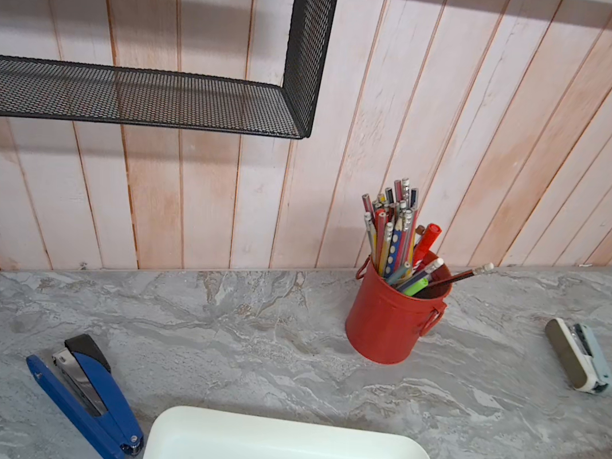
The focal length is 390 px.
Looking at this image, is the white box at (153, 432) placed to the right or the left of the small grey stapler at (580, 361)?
Left.

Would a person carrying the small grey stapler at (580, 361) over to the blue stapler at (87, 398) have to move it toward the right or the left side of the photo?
Left.

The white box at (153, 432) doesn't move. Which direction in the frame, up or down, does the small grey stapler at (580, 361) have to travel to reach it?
Down.

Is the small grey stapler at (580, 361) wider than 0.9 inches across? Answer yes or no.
Yes.

